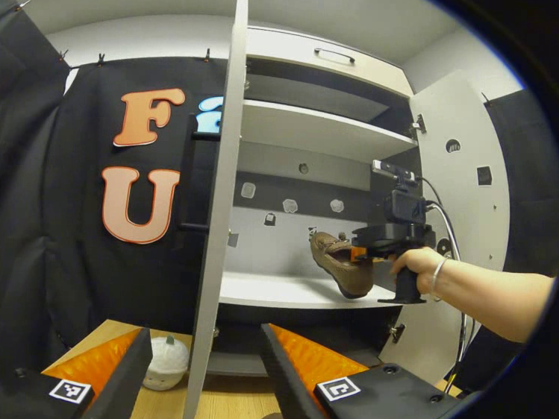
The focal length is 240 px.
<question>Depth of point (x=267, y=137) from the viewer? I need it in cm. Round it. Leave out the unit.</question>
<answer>71</answer>
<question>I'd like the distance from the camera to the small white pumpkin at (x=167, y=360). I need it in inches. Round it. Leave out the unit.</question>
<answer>15</answer>
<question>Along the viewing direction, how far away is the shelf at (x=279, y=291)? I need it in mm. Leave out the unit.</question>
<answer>516</answer>
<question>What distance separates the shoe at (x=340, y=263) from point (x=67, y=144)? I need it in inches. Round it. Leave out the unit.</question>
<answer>41</answer>
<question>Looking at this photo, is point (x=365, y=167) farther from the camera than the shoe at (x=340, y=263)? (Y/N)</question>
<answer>Y</answer>
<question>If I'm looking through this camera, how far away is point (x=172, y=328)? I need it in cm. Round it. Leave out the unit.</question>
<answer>76</answer>
